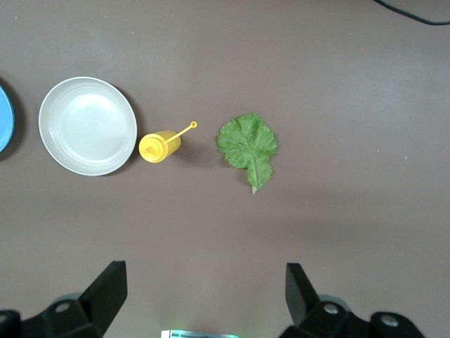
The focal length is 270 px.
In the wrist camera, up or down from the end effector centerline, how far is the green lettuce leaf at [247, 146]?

61 millimeters up

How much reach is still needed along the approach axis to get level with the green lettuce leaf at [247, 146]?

approximately 417 millimeters

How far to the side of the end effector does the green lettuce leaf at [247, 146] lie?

59 millimeters to the right

